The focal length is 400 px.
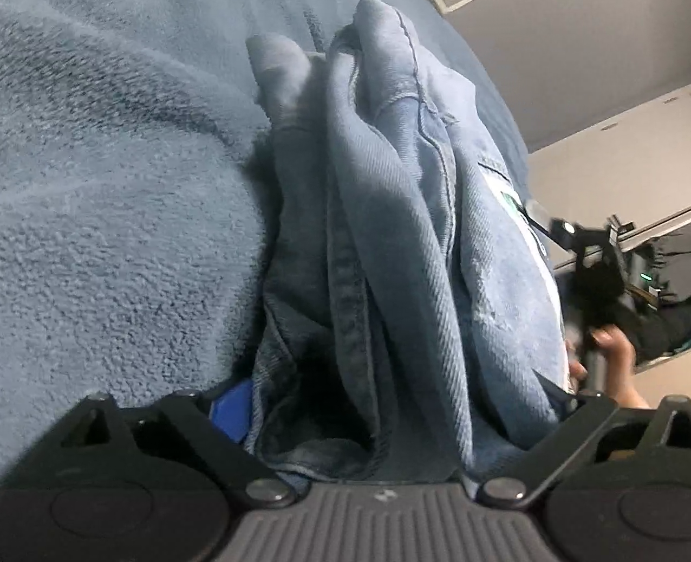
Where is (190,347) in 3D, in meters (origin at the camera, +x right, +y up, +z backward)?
(-0.050, -0.021, -0.124)

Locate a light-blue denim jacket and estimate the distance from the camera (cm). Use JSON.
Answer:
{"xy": [408, 217], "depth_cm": 12.9}

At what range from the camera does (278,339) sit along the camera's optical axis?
0.140 meters

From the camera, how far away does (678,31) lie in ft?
5.341

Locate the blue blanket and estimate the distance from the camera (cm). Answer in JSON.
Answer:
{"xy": [78, 157], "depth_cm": 10.1}

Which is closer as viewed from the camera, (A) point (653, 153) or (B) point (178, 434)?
(B) point (178, 434)

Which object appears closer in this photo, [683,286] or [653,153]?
[683,286]

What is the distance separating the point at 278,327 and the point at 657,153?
3318mm

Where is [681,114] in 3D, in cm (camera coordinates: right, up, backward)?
(260.8, 133.0, -213.8)

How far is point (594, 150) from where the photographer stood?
2.633 meters

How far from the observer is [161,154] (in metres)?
0.132

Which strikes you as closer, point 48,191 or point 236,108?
point 48,191

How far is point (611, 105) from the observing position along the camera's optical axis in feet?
7.826

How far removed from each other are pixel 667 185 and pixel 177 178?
10.504ft

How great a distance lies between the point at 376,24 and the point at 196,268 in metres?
0.146

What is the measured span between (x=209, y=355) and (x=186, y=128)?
8.8cm

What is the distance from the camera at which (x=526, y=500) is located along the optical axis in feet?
0.181

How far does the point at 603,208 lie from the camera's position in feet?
8.286

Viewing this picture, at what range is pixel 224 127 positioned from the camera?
6.06 inches
